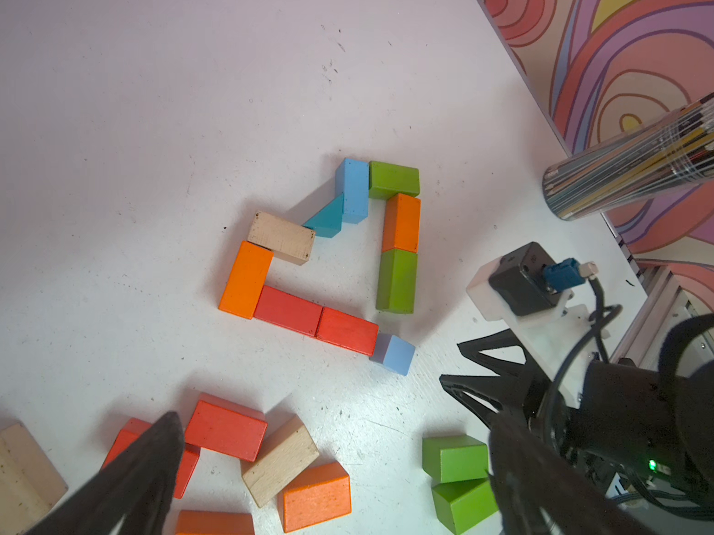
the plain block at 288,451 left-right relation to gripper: left
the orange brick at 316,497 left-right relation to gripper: left
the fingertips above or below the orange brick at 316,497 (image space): above
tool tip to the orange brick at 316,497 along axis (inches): 3
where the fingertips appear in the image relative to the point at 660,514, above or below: above
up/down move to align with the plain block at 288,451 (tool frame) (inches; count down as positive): +6
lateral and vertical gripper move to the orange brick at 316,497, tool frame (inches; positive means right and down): -1, +8
